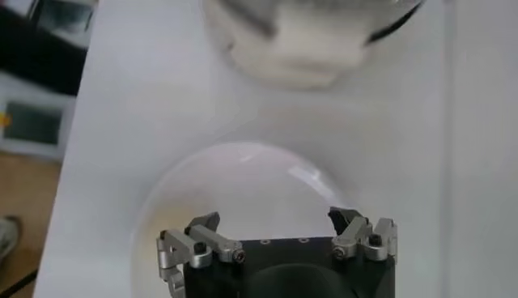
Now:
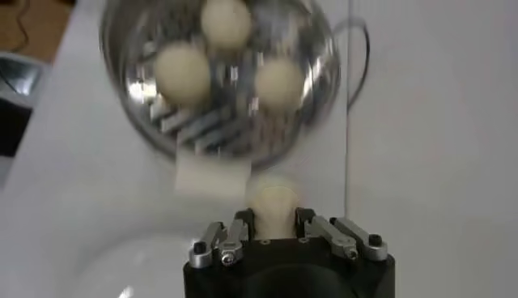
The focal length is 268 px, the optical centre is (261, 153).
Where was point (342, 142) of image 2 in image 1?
[443, 48]
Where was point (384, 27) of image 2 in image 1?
out of view
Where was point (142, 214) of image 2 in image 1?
[218, 126]
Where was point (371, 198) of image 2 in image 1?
[479, 115]
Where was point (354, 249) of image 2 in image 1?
on the gripper
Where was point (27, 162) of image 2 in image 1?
[97, 69]
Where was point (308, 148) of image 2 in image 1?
[401, 55]
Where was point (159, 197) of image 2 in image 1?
[234, 108]
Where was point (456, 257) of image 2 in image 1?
out of view
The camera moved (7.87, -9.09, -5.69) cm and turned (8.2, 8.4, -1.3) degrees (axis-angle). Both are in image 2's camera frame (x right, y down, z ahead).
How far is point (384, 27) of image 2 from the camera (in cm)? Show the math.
Match in image 1: out of view, so can't triangulate
Depth ≈ 73.7 cm
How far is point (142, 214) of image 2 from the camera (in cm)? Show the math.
Match in image 1: (218, 126)
Lens distortion: small
Corrected for the turn = (218, 126) rotated by (-8.2, -8.4, 1.3) degrees = (177, 163)
Disparity in y = 163 - 214 = -51 px
Pixels from centre = 163 - 153 = 10 px
Depth = (focal length * move down - pixels from centre * move ahead) / disparity = (268 * (-9.09) - 10 * (-5.69)) / (-51) = (-2436.12 - (-56.9)) / (-51) = -2379.22 / (-51) = 46.7 cm
